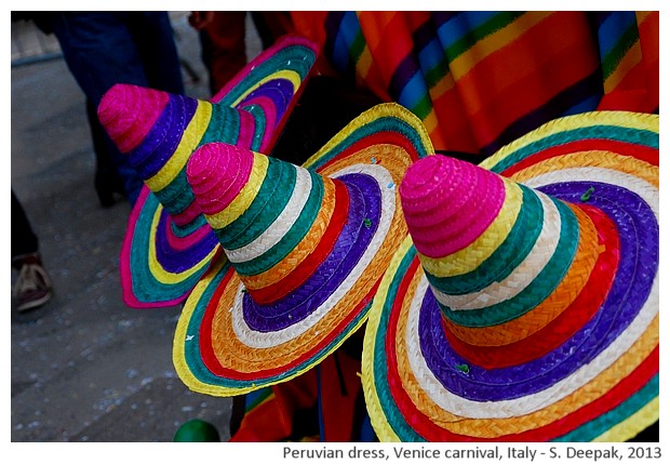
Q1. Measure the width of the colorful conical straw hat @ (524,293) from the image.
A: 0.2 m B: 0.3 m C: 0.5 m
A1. C

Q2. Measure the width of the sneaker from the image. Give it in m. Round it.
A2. 0.1 m

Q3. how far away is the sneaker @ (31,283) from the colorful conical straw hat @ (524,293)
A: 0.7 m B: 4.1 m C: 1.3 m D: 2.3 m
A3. D

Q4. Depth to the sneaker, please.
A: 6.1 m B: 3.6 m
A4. B

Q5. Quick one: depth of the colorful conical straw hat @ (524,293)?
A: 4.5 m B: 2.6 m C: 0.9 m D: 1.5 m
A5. D

